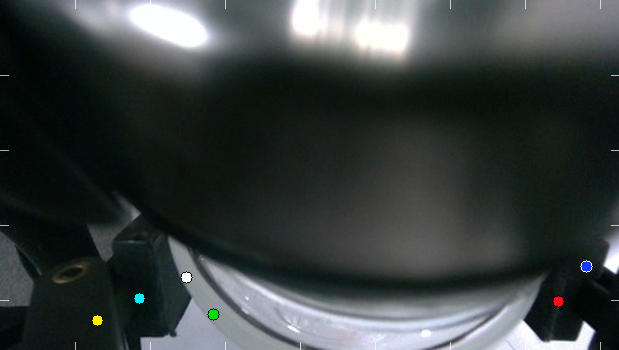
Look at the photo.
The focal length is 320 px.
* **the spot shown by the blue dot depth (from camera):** 6.7 cm
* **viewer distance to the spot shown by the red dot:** 6.9 cm
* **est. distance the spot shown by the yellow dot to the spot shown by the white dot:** 2.3 cm
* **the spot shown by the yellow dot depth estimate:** 5.1 cm
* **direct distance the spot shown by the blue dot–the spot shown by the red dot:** 1.0 cm
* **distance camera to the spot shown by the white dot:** 7.2 cm
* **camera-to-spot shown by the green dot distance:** 7.1 cm
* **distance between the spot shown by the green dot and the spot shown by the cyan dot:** 1.6 cm
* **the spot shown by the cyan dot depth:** 6.8 cm
